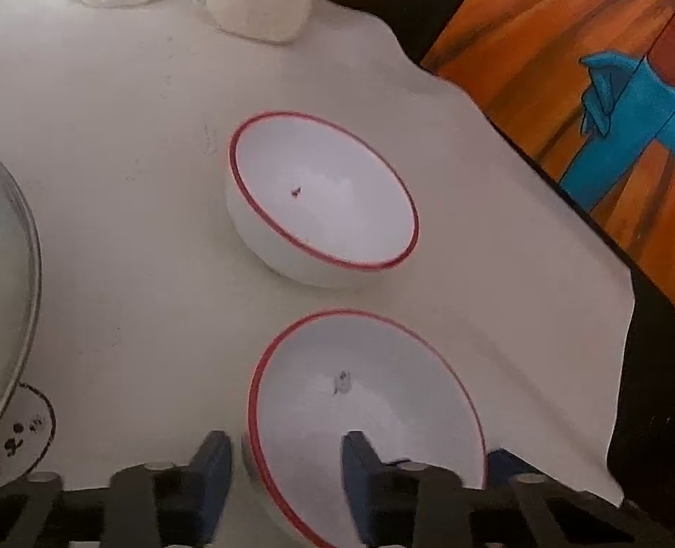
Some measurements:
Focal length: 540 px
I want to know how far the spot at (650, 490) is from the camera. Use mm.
Somewhere near 782 mm.
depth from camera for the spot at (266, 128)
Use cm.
The spot at (266, 128) sits about 22.9 cm away.
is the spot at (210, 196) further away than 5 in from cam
Yes
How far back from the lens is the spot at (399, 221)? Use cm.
Its depth is about 23.8 cm.
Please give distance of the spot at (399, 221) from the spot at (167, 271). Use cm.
~10.3 cm
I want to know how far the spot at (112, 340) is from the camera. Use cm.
Approximately 17.2 cm.
